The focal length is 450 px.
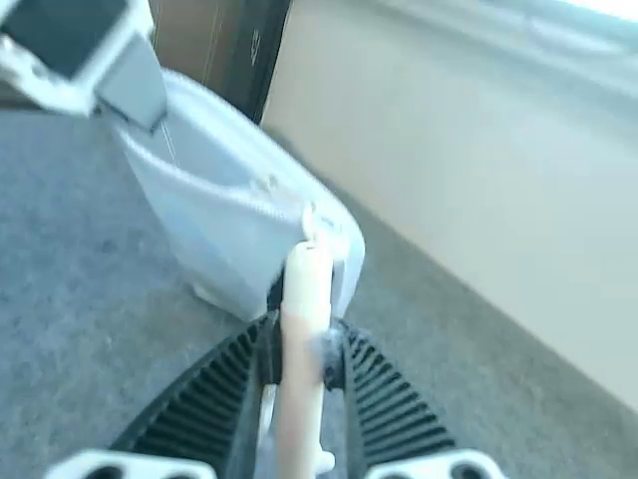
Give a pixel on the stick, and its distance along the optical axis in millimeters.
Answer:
[302,289], 115 millimeters

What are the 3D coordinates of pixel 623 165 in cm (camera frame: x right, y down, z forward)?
(26.7, -6.8, 41.2)

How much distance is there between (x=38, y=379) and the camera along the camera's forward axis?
256mm

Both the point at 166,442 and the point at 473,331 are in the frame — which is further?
the point at 473,331

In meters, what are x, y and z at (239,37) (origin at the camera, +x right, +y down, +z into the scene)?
(-0.138, -0.306, 0.681)

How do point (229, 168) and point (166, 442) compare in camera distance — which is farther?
point (229, 168)

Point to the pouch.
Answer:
(224,214)

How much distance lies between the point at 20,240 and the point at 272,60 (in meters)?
0.494

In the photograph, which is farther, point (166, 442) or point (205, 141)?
point (205, 141)

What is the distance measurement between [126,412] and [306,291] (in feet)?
0.652

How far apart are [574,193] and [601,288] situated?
0.097 meters

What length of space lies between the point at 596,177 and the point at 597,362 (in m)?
0.184

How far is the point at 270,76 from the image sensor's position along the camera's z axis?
0.735m

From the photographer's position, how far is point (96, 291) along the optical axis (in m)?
0.331

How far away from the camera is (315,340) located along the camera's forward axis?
118 millimetres

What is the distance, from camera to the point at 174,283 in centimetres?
36.7

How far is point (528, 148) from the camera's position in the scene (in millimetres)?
468

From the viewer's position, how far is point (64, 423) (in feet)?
0.786

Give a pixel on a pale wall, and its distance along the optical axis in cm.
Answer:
(497, 191), 49.8 cm

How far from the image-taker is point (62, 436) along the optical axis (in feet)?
0.766
